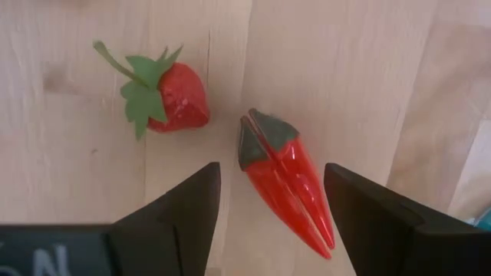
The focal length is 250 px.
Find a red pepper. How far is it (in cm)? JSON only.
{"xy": [288, 184], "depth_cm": 11.2}
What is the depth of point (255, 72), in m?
0.123
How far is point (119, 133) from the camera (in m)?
0.123
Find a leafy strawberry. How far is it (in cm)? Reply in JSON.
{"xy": [166, 97], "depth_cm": 9.4}
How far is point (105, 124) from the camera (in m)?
0.121
